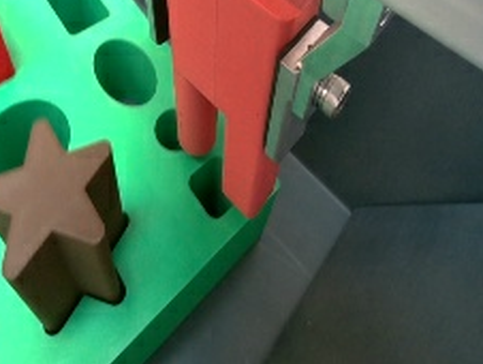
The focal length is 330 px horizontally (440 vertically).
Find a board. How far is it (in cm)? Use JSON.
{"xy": [142, 275], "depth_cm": 17.0}
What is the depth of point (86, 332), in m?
0.155
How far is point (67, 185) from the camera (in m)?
0.133
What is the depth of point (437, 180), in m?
0.207
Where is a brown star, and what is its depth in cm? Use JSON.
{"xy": [56, 243], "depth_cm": 12.9}
